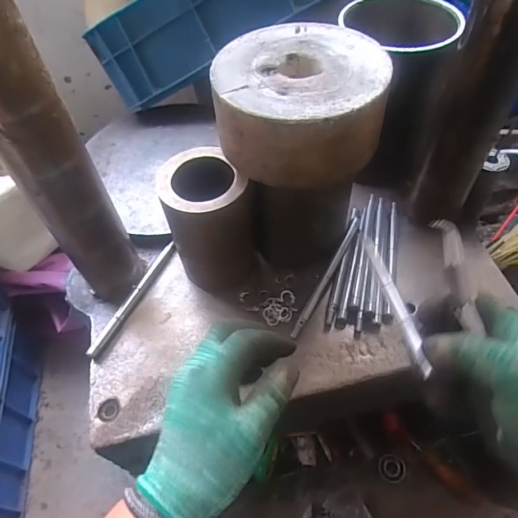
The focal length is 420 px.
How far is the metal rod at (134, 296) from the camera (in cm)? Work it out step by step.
Edge pixels: (174, 245), (90, 358)
Physical size: about 16.0 cm
Size in the image = sqrt((174 - 90)^2 + (358 - 245)^2) = 141 px
Depth = focal length * physical size / size in the image = 420 * 16.0 / 141 = 47.7 cm
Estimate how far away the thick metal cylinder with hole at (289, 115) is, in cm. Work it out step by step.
Edge pixels: (209, 79), (391, 79)
Physical size: about 15.9 cm
Size in the image = 391 - 209 = 182 px
Depth = focal length * physical size / size in the image = 420 * 15.9 / 182 = 36.7 cm
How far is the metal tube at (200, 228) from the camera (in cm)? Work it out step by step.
Edge pixels: (190, 148), (236, 285)
Physical size: about 15.3 cm
Size in the image = sqrt((236 - 190)^2 + (285 - 148)^2) = 145 px
Depth = focal length * physical size / size in the image = 420 * 15.3 / 145 = 44.3 cm
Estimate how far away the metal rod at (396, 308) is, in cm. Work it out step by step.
Edge pixels: (368, 236), (428, 378)
Physical size: about 12.5 cm
Size in the image = sqrt((428 - 368)^2 + (378 - 236)^2) = 154 px
Depth = focal length * physical size / size in the image = 420 * 12.5 / 154 = 34.1 cm
